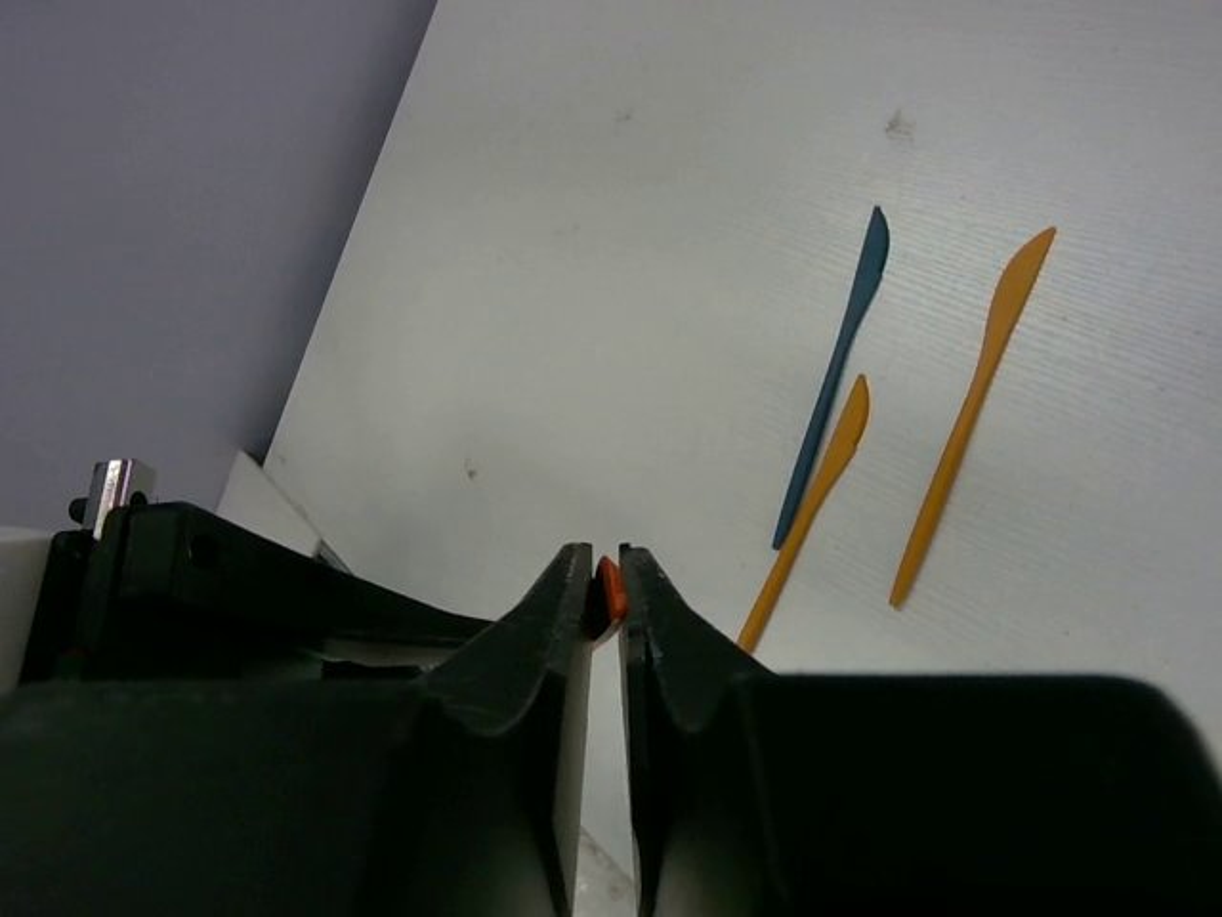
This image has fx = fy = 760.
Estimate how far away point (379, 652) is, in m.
0.21
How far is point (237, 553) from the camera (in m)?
0.17
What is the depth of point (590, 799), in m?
0.46
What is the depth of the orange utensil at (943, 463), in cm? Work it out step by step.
Real span ≈ 18.0 cm
Endpoints: (890, 596), (1035, 237)
Span in pixels = √((1035 - 890)² + (596 - 237)²) = 387 px
Distance from the camera = focal length × real span / span in pixels = 760 × 18.0 / 387 = 35.3 cm
